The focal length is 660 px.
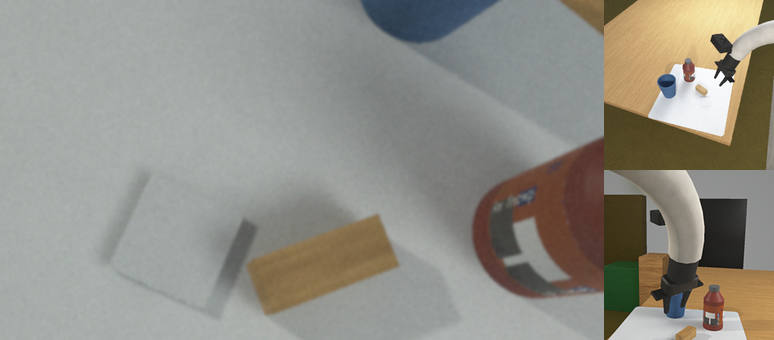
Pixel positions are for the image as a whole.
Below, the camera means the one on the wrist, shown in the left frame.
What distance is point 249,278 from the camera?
0.292 metres

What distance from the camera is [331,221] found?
306 millimetres

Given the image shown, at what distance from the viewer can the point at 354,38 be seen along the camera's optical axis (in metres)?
0.332

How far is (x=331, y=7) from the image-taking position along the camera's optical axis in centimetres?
33.4

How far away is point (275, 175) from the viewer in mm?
306

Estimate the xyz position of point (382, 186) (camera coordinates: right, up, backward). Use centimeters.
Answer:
(3.7, -0.8, -31.6)

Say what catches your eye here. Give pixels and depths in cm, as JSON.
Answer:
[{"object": "block", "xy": [321, 264], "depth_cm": 27.6}]

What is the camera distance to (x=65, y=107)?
292mm

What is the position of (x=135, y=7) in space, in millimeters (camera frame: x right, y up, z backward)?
(-80, 78, -312)

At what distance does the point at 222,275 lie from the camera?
0.949ft

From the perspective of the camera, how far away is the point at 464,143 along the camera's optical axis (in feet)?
1.084
